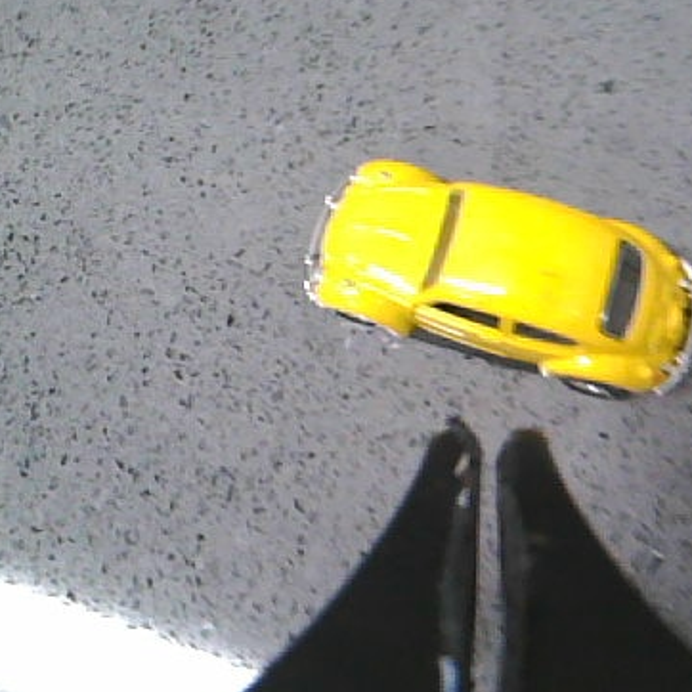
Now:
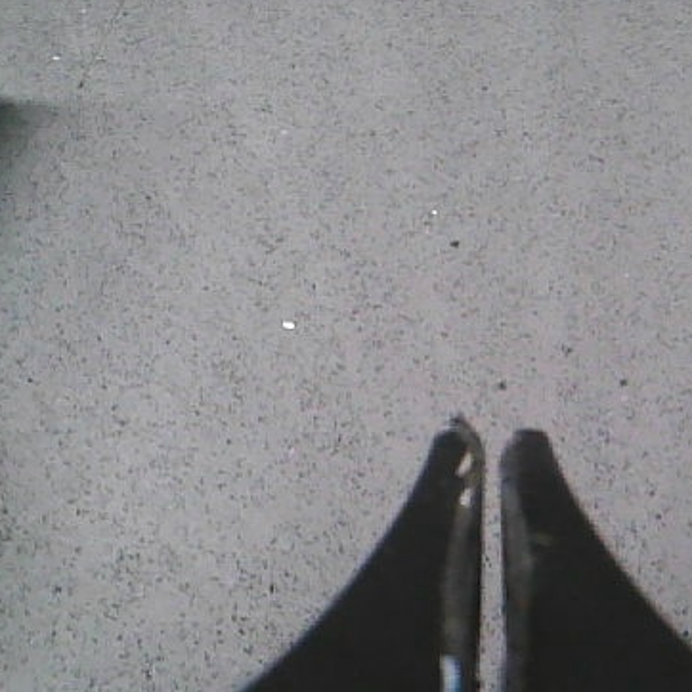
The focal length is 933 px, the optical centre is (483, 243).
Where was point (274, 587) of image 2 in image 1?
[233, 321]
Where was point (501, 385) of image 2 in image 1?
[608, 88]
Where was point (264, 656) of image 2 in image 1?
[208, 415]
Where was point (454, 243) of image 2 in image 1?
out of view
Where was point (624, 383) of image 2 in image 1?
out of view
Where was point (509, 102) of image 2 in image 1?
out of view
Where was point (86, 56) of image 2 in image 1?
out of view
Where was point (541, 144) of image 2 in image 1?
out of view
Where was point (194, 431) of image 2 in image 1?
[136, 73]
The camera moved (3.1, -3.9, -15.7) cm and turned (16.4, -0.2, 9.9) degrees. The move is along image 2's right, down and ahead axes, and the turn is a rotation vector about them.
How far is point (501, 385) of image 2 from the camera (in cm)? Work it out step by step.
In image 1: (608, 88)
Lens distortion: small
Without the rotation = (608, 88) rotated by (-16.4, 0.2, -9.9) degrees = (605, 336)
Parallax in x = 605 - 501 = 104 px
Pixels from centre = 605 - 483 = 122 px
Depth = (focal length * move right - pixels from centre * move ahead) / parallax = (933 * 3.1 - 122 * (-15.7)) / 104 = (2892.3 - (-1915.4)) / 104 = 4807.7 / 104 = 46.2 cm
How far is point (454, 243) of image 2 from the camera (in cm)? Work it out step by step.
In image 1: out of view, so can't triangulate
Depth by eye: about 51.5 cm
